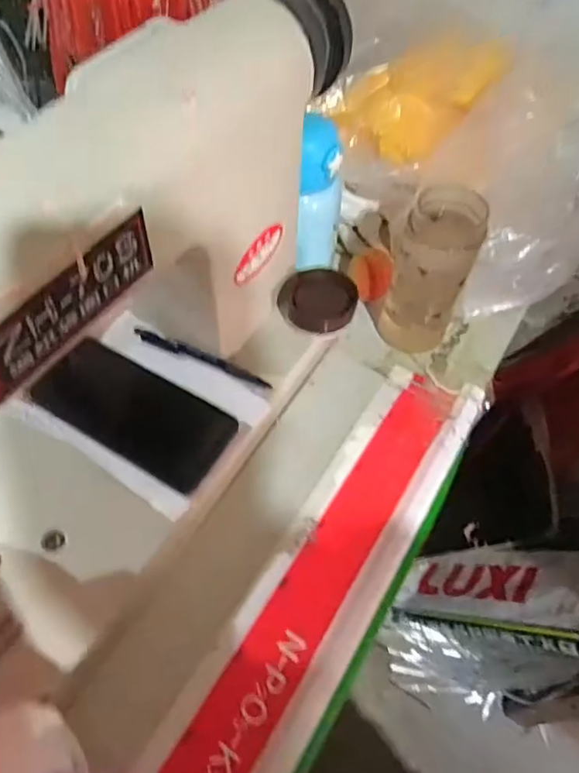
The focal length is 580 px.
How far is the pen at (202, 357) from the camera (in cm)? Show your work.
Edges: (133, 331), (270, 384)
True span across the view ≈ 13.1 cm
Span in the image = √((270 - 133)² + (384 - 331)²) = 147 px
Distance from the camera = focal length · true span / span in the image = 580 · 13.1 / 147 = 51.7 cm
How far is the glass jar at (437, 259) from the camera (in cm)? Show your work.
Edges: (458, 185), (389, 345)
True span across the view ≈ 16.3 cm
Span in the image = √((458 - 389)² + (345 - 185)²) = 174 px
Distance from the camera = focal length · true span / span in the image = 580 · 16.3 / 174 = 54.3 cm
